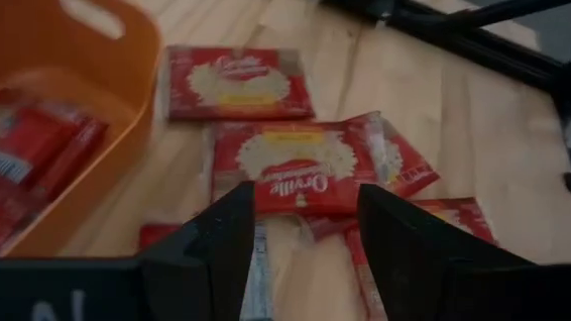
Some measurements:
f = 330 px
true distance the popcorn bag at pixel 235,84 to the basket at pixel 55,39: 17.2cm
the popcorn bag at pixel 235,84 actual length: 15.9cm
